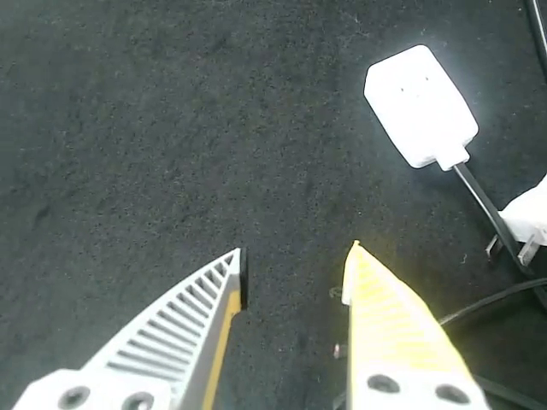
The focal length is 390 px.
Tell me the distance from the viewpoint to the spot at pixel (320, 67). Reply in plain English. The camera sees the spot at pixel (320, 67) at a depth of 20.1 cm.
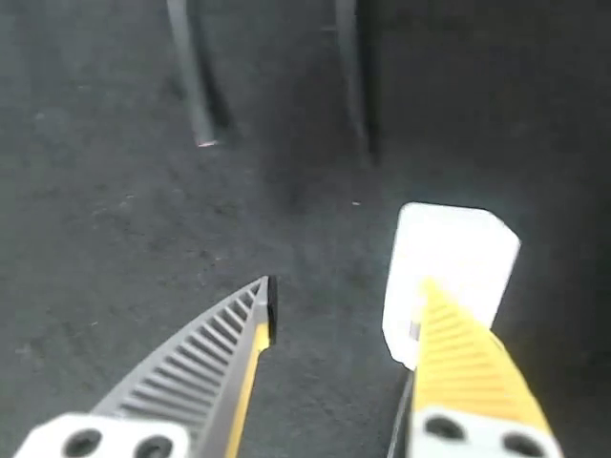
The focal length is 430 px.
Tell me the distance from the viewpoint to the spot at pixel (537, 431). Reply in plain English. The camera sees the spot at pixel (537, 431) at a depth of 7.4 cm.
